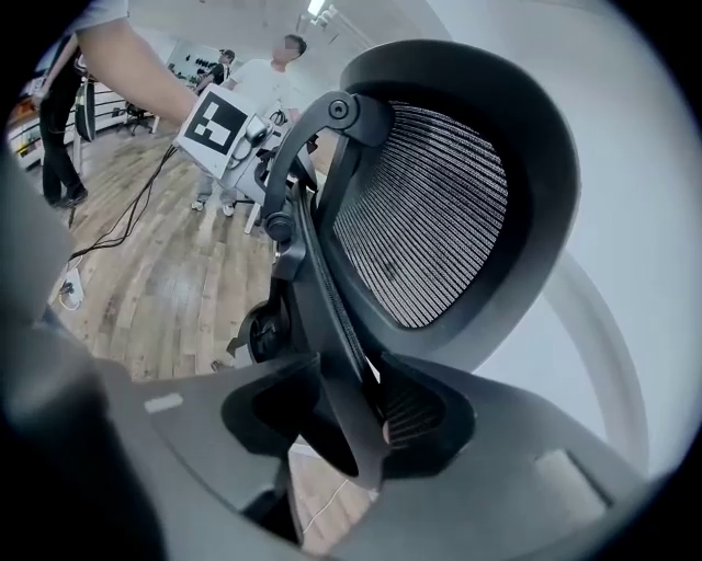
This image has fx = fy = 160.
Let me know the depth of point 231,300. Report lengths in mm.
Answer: roughly 1006 mm
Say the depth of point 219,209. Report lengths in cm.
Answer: roughly 140.6 cm
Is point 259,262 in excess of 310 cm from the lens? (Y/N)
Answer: N
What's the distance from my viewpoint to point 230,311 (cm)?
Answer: roughly 95.8 cm
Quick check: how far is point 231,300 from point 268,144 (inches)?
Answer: roughly 45.6 in
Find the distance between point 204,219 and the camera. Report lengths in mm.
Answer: roughly 1205 mm
